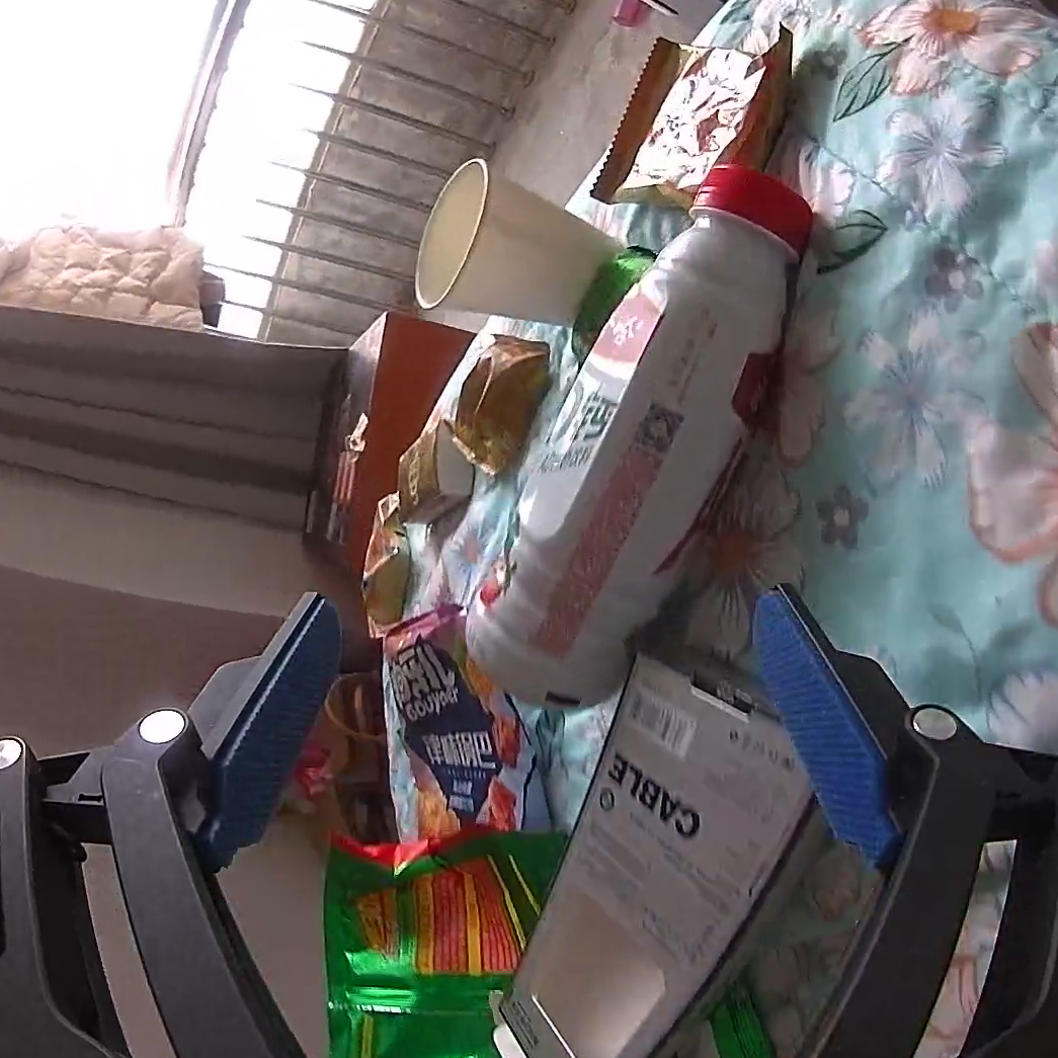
In the real world, how wide is the bottle?
approx. 5.9 cm

Camera-to-box range?
approx. 14.9 cm

i need the depth for the bottle
approx. 18.5 cm

